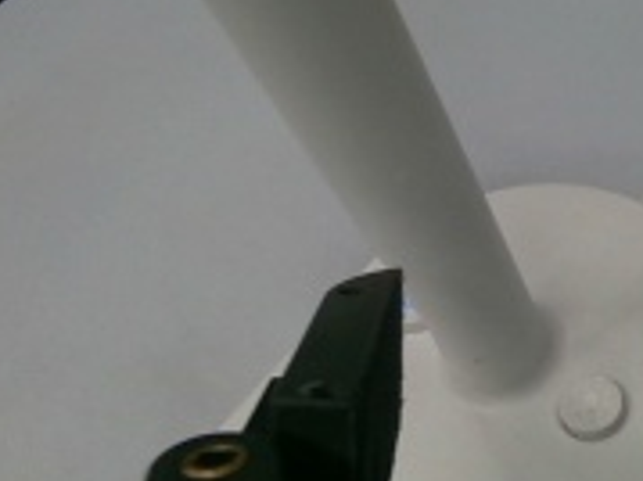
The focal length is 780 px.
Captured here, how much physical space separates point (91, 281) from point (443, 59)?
0.16 meters

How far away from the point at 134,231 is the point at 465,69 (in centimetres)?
14.0

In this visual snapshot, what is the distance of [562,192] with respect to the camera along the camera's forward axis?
192 mm

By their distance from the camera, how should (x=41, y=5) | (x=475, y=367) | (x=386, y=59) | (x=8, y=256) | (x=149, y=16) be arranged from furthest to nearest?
1. (x=41, y=5)
2. (x=149, y=16)
3. (x=8, y=256)
4. (x=475, y=367)
5. (x=386, y=59)

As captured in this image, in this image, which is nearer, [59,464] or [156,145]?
[59,464]

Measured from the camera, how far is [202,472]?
69mm

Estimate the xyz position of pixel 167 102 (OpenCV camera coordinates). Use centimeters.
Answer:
(-6.6, -6.1, 36.4)

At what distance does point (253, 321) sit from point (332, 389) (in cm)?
18.4

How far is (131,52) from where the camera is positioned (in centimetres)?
40.8

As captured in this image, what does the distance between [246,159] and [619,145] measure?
0.14 metres

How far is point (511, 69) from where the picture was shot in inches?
10.77

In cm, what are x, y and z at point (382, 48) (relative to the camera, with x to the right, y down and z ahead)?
(0.9, -2.6, 10.6)

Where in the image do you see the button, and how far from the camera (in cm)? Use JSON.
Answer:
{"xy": [590, 407], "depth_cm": 15.1}

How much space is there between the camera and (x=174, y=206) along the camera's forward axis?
315 mm

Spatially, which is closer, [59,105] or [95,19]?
[59,105]

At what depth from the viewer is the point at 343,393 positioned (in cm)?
7.3

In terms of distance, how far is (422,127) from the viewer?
11.5 cm

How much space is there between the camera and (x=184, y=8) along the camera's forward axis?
0.41 metres
